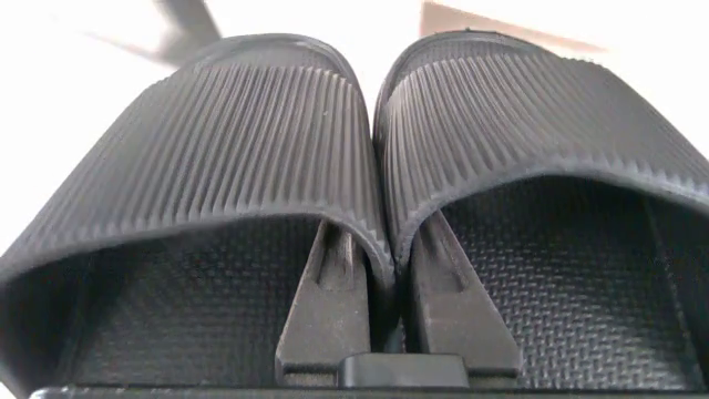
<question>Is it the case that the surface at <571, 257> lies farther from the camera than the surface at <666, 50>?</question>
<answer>no</answer>
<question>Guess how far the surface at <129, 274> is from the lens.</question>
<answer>approximately 9.5 centimeters</answer>
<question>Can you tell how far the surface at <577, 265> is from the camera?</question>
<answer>approximately 10.5 centimeters</answer>
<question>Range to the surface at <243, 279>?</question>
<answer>approximately 10.2 centimeters</answer>
